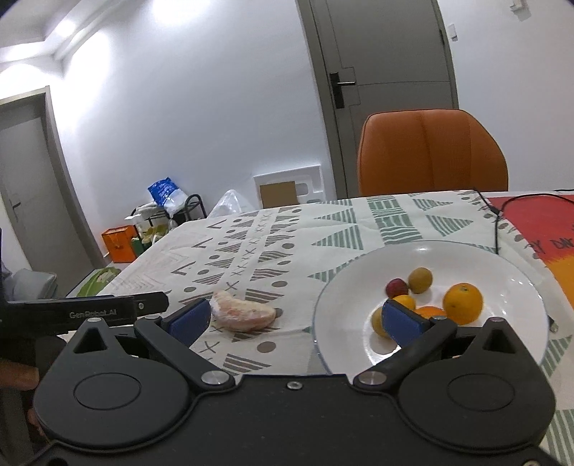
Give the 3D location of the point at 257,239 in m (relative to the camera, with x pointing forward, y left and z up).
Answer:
(0.446, 0.062, -0.005)

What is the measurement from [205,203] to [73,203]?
4.839 ft

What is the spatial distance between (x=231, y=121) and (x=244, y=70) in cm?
36.2

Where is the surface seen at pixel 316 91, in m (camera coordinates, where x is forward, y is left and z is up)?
(1.471, -0.132, 0.891)

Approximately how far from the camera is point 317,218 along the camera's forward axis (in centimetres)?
47.1

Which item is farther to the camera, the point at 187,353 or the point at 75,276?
the point at 75,276

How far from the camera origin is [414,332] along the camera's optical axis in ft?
0.309

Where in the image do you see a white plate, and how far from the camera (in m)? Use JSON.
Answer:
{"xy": [502, 262], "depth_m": 0.206}

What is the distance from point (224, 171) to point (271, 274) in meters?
1.632

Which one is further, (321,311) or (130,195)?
(130,195)

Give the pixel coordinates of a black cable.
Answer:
[498, 215]

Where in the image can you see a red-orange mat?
[538,222]

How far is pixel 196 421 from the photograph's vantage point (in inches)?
1.63

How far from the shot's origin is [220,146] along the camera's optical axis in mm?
1735

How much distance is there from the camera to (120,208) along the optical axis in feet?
6.987

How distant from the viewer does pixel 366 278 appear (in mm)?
261

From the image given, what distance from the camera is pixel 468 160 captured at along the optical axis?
64.9cm

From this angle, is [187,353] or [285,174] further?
[285,174]

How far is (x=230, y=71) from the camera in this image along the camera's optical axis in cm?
147.7

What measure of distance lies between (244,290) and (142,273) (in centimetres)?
23.8
